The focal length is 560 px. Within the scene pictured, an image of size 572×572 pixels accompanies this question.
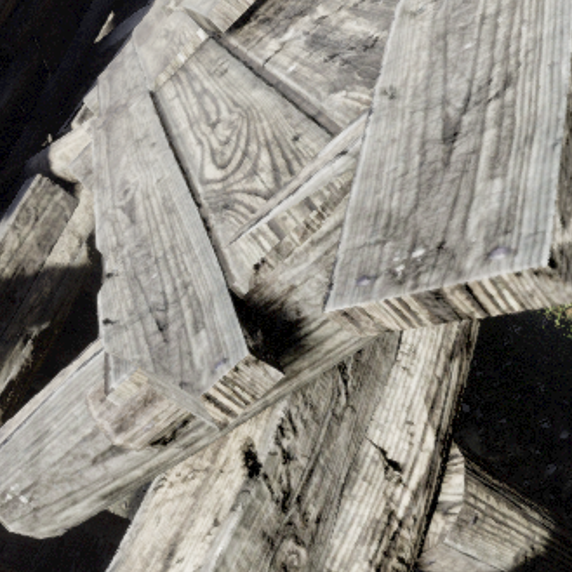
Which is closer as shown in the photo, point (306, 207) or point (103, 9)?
point (306, 207)

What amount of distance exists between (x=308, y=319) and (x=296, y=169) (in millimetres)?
361

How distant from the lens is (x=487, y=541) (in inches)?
80.4

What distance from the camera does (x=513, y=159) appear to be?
32.7 inches

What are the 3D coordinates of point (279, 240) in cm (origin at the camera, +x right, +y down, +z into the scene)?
(-1, -9, 119)

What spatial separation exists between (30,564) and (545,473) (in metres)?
6.76

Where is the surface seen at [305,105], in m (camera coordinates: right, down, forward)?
(0.05, -0.47, 1.55)

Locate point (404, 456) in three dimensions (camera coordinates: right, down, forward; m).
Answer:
(0.38, 0.55, 1.73)

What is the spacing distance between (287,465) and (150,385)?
17.9 inches

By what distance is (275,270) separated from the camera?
48.6 inches

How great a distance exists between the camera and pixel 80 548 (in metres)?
7.71

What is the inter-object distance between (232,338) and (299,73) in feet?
3.23

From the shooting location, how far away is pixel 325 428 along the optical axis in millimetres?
1588

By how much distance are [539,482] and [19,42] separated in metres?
7.28

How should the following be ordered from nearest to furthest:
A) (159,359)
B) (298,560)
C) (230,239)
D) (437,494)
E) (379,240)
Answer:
(379,240)
(159,359)
(230,239)
(298,560)
(437,494)

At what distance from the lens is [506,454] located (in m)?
6.58

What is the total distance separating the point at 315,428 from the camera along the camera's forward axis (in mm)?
1559

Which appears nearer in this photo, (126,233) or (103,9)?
(126,233)

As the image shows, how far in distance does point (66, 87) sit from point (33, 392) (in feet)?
12.7

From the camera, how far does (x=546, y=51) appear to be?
914 mm

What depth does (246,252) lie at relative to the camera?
1.25 m

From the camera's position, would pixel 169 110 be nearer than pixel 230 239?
No

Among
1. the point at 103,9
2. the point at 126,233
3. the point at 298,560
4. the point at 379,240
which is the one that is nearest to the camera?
the point at 379,240
